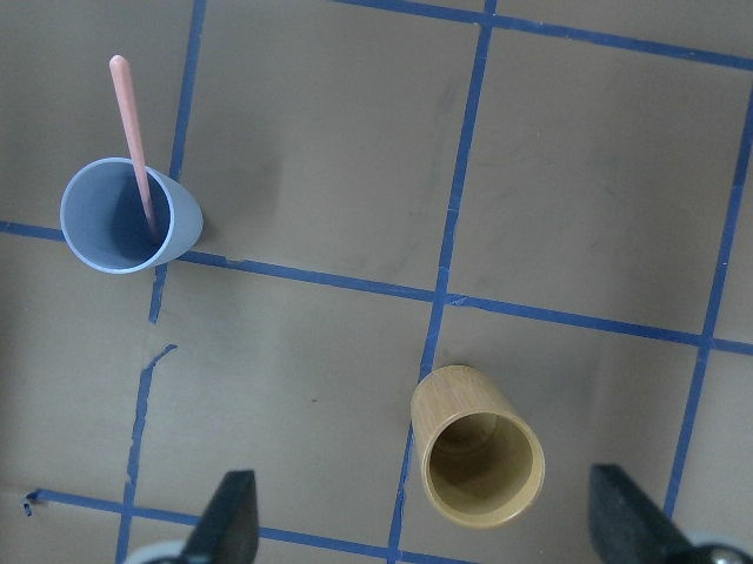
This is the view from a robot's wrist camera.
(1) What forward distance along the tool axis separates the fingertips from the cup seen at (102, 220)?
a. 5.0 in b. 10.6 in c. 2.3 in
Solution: b
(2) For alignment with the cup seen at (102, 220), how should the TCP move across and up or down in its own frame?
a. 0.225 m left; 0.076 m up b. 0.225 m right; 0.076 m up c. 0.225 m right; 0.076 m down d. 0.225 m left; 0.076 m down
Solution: a
